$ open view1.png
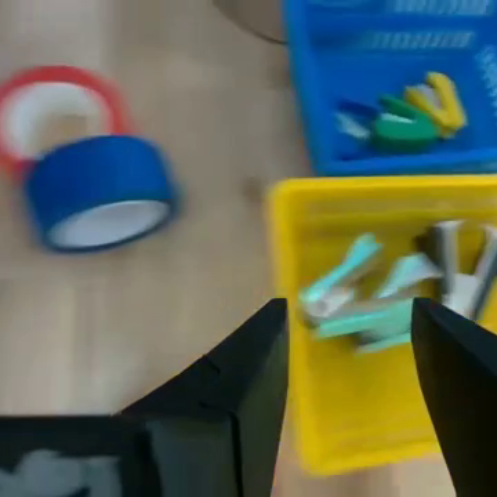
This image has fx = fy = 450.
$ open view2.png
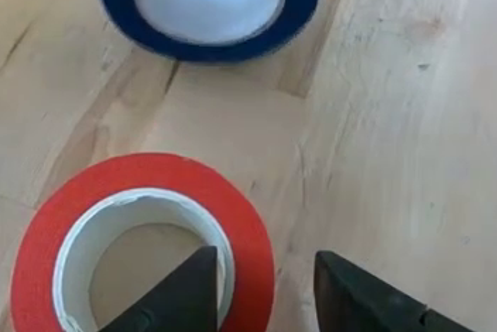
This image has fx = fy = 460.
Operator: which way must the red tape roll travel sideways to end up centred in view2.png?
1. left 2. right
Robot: 2.
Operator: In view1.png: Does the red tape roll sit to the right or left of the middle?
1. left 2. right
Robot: 1.
